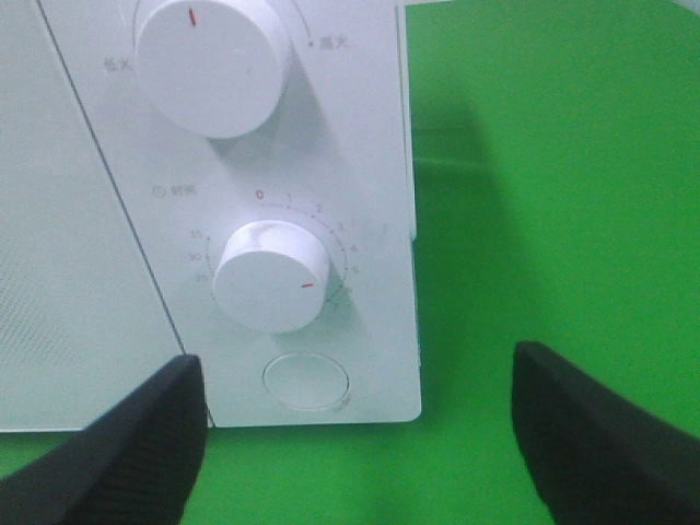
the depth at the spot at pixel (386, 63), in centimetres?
About 14.9 centimetres.
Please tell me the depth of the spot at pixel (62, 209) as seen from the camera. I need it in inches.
Around 7.2 inches.
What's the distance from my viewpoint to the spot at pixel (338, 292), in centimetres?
Approximately 19.5 centimetres.
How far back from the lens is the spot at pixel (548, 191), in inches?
Looks like 15.6 inches.
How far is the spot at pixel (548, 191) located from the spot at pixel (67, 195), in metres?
Close to 0.320 metres.
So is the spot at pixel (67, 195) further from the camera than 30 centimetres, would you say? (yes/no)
no
